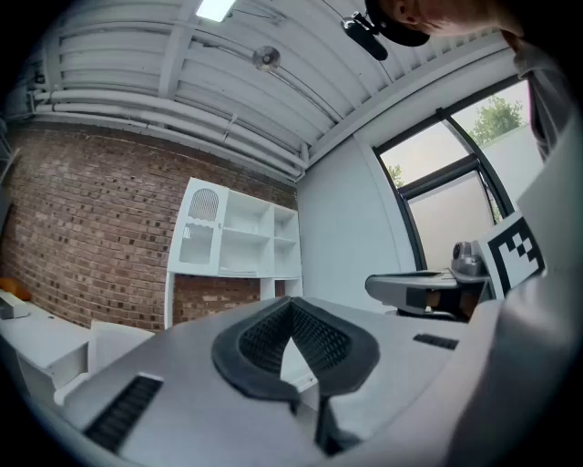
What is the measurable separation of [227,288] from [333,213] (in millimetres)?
1268

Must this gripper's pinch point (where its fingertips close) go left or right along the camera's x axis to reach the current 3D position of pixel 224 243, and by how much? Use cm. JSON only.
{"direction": "left", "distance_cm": 57.0}

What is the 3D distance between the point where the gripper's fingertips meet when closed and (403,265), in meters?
1.10

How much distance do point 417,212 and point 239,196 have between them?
5.383 ft

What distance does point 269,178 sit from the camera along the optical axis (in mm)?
1783

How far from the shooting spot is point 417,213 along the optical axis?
3.406ft

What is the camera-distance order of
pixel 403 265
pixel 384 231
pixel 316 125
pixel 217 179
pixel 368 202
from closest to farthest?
pixel 403 265, pixel 384 231, pixel 368 202, pixel 217 179, pixel 316 125

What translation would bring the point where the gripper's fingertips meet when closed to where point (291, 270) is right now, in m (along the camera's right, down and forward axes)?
(0.002, 0.313, 1.170)

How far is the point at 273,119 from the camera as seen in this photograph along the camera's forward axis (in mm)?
1354

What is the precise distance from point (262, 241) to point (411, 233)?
131.2 cm

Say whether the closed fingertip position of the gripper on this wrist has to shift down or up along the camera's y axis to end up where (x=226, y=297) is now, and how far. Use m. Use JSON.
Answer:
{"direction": "down", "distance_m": 0.500}

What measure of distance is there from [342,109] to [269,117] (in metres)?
0.88

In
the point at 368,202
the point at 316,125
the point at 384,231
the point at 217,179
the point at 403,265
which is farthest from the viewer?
the point at 316,125

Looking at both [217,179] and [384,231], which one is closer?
[384,231]

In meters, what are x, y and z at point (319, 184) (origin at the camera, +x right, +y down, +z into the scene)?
(0.365, -0.608, 1.702)

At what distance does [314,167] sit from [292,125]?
63.5 centimetres

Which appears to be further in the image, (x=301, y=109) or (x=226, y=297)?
(x=301, y=109)

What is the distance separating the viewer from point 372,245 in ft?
3.48

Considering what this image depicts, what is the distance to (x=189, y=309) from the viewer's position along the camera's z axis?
2.701 ft

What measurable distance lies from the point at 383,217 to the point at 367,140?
3.032 ft

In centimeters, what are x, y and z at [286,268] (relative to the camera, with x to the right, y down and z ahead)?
(-4.4, 36.5, 134.2)

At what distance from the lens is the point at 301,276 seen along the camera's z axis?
3.920 ft

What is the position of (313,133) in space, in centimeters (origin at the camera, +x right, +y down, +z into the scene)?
(30.4, -130.5, 159.3)

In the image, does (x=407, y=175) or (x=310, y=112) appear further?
(x=310, y=112)

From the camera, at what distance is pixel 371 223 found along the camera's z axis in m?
1.10

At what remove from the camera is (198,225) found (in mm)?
785

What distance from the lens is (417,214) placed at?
1037 millimetres
